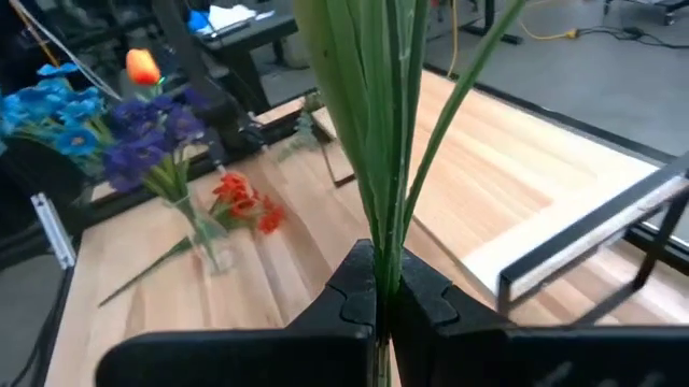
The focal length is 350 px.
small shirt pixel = Not in this picture
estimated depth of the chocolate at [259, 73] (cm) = Can't see any chocolate
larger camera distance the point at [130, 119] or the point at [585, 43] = point at [585, 43]
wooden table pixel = [495, 171]
